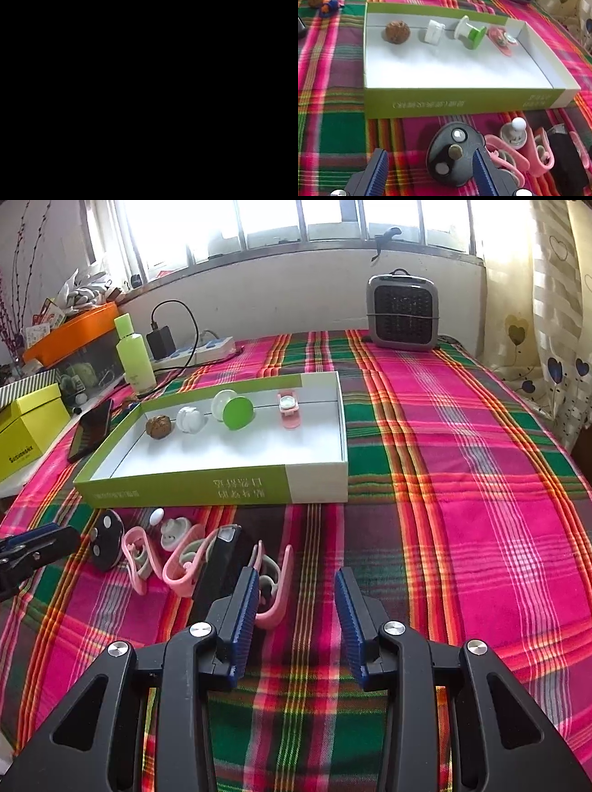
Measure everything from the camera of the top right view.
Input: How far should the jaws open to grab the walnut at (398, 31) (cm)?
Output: 2.9
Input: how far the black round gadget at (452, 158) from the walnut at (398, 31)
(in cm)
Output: 15.3
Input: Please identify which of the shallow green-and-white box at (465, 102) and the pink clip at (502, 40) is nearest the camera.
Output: shallow green-and-white box
